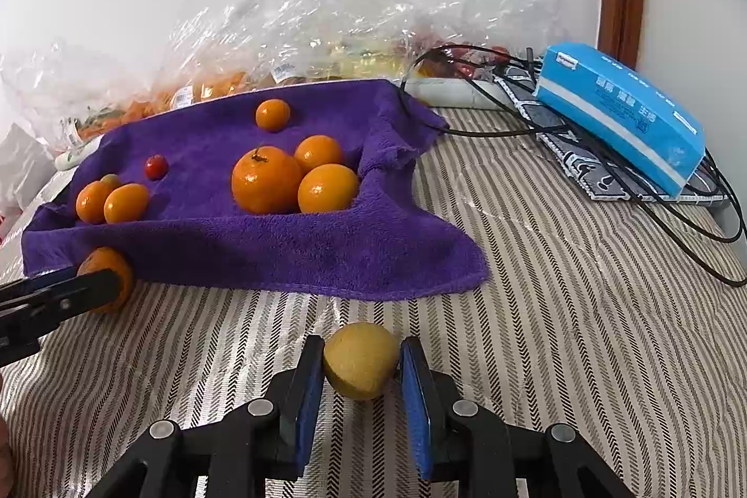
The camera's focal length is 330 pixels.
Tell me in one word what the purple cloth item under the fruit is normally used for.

Drying

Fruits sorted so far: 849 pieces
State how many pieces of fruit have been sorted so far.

So far, 849 pieces of fruit have been sorted.

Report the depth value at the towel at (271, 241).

~145 millimeters.

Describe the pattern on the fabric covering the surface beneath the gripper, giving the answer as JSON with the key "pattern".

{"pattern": "striped"}

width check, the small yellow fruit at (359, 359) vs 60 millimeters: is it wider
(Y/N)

N.

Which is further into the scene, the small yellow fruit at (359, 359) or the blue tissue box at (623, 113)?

The blue tissue box.

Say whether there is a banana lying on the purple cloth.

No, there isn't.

